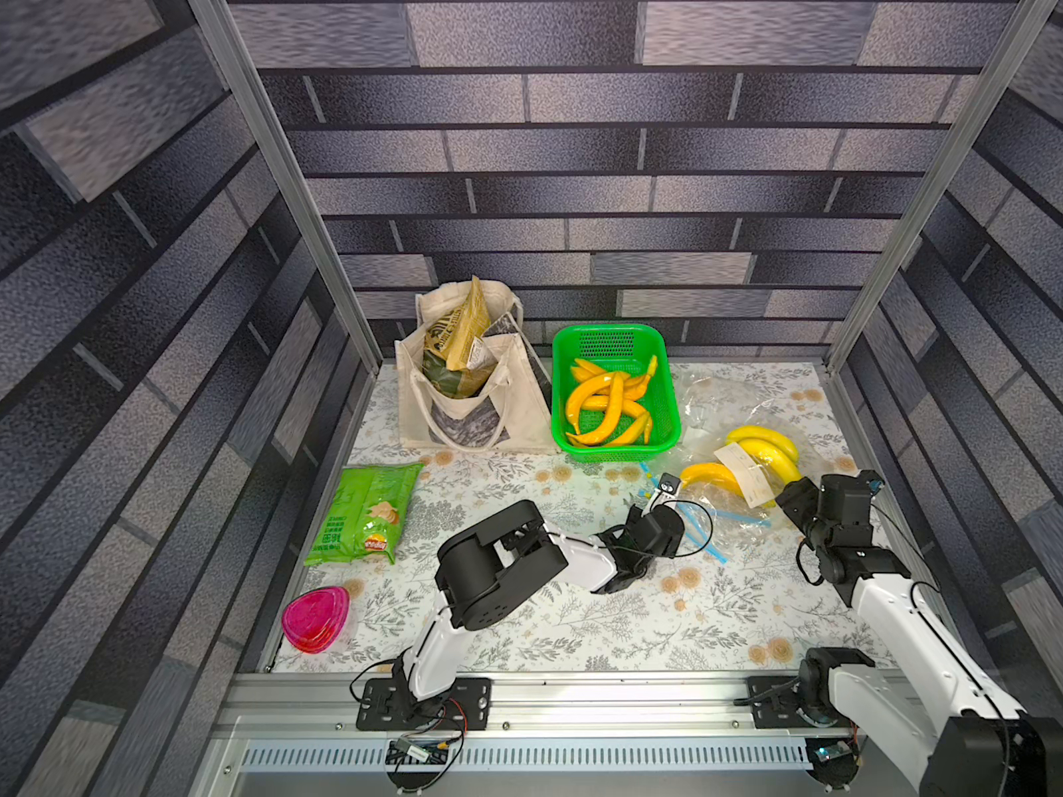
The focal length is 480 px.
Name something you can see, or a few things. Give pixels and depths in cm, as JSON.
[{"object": "snack packets in tote", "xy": [450, 335], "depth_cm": 94.9}, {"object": "aluminium front rail", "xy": [685, 743], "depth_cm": 72.7}, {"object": "beige canvas tote bag", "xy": [509, 410], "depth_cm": 92.0}, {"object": "green chips bag", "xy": [367, 509], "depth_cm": 90.5}, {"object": "pink plastic container", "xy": [313, 619], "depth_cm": 74.0}, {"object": "green plastic basket", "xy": [622, 349], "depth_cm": 121.5}]
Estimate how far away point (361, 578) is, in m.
0.891
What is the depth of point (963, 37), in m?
0.749
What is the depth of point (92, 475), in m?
0.544
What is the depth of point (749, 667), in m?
0.795
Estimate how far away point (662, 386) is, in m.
1.073
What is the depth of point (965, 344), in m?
0.846
